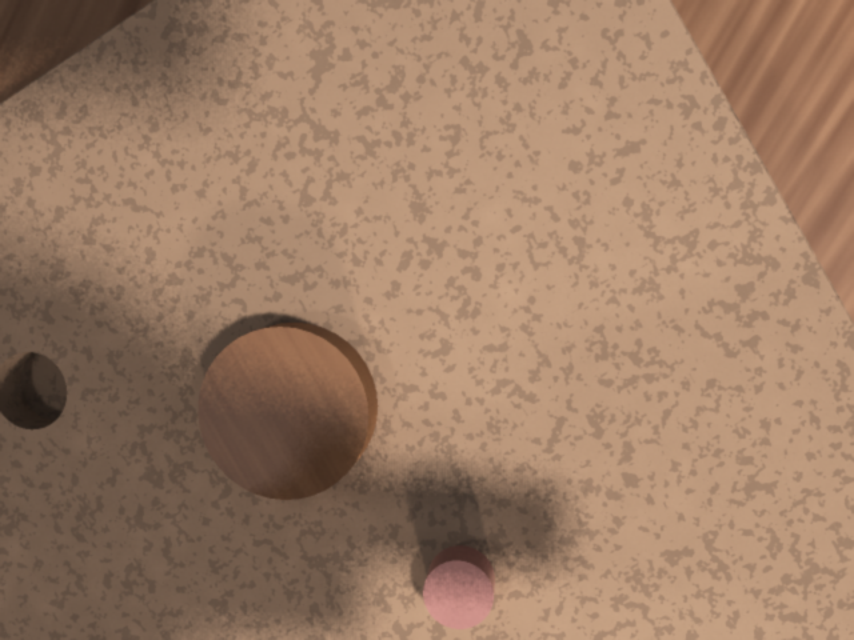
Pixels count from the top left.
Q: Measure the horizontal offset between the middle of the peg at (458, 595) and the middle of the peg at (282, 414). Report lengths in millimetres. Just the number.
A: 49
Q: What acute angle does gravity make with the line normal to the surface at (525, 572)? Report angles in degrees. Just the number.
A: 0
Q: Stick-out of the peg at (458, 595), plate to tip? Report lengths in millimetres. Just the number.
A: 8
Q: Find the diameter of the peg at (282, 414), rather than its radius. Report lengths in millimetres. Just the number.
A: 34
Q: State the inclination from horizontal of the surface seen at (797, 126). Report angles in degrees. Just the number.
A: 0
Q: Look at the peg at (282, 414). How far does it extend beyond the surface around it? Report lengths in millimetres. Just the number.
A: 10
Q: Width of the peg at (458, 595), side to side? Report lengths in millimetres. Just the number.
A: 14
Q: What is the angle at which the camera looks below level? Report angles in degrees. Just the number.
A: 82
